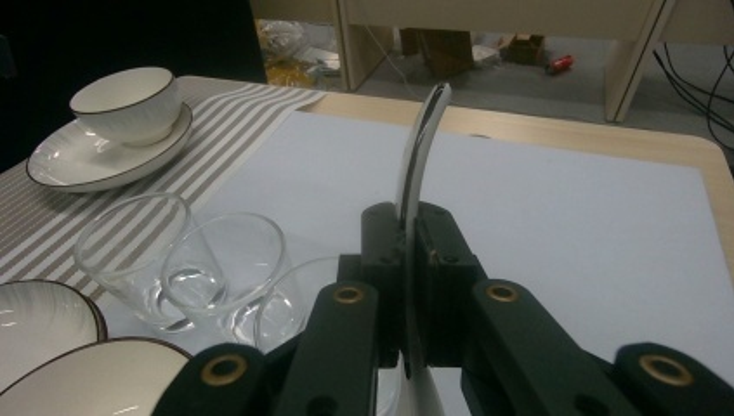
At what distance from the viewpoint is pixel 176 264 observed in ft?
0.752

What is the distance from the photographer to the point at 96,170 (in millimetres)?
442

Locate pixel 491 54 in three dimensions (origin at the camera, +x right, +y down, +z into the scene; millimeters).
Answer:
(671, -825, 2019)

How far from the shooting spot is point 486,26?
1.515 metres

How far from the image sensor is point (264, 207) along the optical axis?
0.377 metres

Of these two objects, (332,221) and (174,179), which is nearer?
(332,221)

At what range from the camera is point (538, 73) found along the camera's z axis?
6.300 feet

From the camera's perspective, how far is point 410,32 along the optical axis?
2.141 metres

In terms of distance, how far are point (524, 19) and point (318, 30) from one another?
139.8cm

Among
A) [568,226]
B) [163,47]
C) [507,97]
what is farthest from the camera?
[507,97]

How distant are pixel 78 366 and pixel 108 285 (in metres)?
0.080

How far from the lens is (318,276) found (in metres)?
0.215

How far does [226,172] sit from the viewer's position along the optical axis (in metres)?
0.423

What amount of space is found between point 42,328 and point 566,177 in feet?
1.502

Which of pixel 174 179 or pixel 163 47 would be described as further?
pixel 163 47

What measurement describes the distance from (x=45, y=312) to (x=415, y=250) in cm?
32.9

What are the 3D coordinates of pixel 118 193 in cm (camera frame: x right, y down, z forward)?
(-27.3, -1.6, 41.3)

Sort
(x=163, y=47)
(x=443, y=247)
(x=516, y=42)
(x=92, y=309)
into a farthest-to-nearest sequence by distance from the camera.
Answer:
1. (x=516, y=42)
2. (x=163, y=47)
3. (x=92, y=309)
4. (x=443, y=247)

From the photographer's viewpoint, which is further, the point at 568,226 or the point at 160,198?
the point at 568,226

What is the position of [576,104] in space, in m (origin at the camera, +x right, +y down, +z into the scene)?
(0.946, -0.465, 1.688)

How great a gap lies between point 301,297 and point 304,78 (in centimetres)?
190.8

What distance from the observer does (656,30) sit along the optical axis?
1.294 metres

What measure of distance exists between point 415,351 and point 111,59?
3.848 feet
